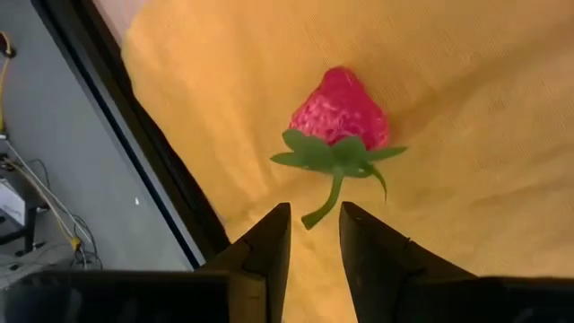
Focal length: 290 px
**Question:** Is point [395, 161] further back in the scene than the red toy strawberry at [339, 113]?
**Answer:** Yes

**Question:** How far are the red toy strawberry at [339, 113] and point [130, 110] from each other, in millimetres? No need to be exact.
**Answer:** 126 millimetres

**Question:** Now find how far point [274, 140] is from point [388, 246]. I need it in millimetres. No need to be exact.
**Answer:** 74 millimetres

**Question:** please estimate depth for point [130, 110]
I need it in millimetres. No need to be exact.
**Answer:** 160 millimetres

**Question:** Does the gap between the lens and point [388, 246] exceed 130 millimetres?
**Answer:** No

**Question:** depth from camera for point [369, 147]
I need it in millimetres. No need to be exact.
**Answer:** 94 millimetres

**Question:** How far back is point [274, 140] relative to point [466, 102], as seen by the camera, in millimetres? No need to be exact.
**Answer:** 37 millimetres

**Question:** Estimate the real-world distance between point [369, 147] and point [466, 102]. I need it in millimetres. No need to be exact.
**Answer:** 35 millimetres

